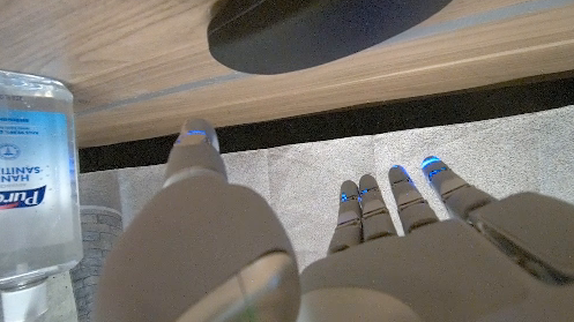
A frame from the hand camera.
[request] Report the depth value at the spot at pixel (23, 102). Report lengths in mm.
[reply] 279
[request] From this vantage point, how far off is the spot at pixel (35, 143), in mm?
[reply] 280
[request] How far is the spot at pixel (177, 67) from me, looking through this camera, in mm?
[reply] 276
[request] What's the camera depth reading for the spot at pixel (142, 17), in mm?
[reply] 191
[request] I want the one farther from the camera, the spot at pixel (156, 142) or the spot at pixel (142, 36).
[reply] spot at pixel (156, 142)
[request] Quick one: depth of the spot at pixel (504, 191), in mm?
[reply] 347
[request] Report the point-to-point distance between the spot at pixel (177, 67) and the spot at pixel (23, 102). Report lengths in mm.
[reply] 149
